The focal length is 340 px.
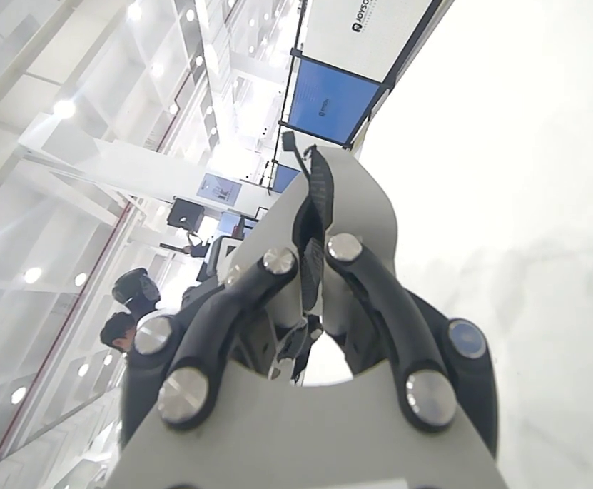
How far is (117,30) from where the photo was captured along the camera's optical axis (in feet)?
15.280

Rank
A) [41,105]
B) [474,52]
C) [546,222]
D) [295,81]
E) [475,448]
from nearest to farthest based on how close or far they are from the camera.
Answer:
[475,448] < [546,222] < [474,52] < [295,81] < [41,105]

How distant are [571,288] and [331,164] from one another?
5.21 inches

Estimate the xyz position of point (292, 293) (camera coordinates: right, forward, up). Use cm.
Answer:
(0.0, 9.3, -1.2)

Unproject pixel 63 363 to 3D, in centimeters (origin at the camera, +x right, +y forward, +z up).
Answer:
(-412.8, 660.2, -202.0)

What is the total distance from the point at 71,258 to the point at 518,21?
7.276m

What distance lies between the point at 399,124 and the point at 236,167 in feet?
20.173

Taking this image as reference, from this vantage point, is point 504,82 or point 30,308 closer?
point 504,82

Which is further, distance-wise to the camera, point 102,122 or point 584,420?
point 102,122

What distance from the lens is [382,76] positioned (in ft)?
9.083

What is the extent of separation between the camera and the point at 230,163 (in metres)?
6.326

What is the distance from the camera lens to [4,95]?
3988mm

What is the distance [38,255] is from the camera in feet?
18.122

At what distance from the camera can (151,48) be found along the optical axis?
523.7 cm

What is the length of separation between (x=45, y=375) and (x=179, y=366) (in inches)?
315.04

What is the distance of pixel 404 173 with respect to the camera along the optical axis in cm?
40.0

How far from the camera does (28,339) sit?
6014mm

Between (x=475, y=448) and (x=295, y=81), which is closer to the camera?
(x=475, y=448)

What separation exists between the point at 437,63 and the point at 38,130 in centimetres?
519.0

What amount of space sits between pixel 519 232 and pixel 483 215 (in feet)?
0.128

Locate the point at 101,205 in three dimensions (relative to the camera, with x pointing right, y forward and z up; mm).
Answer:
(-3529, 6102, 785)

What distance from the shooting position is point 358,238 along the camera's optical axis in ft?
0.324

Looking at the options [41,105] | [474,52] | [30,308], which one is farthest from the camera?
[30,308]
